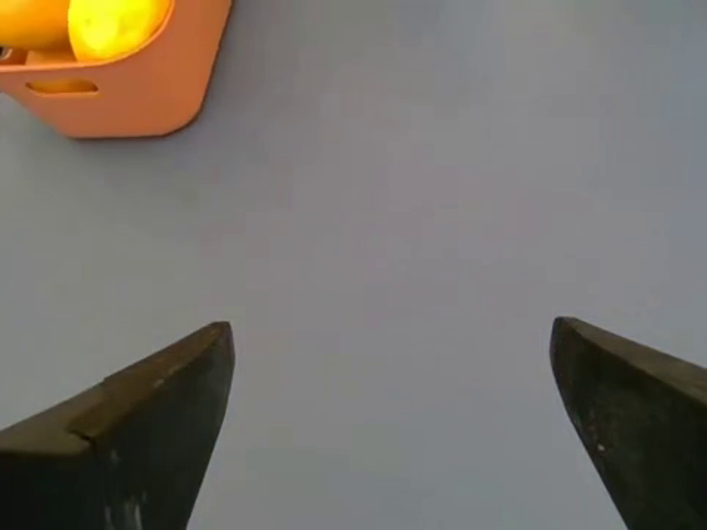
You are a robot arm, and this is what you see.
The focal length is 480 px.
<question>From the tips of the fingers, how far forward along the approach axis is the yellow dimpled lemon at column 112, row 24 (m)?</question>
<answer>0.214 metres.</answer>
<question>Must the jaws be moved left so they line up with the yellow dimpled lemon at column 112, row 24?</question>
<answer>Yes.</answer>
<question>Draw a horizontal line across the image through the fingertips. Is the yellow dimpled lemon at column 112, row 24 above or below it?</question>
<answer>Above.</answer>
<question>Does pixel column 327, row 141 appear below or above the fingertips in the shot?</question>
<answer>Above.</answer>
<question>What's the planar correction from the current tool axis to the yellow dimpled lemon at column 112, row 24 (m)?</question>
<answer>Left 0.144 metres and up 0.089 metres.</answer>
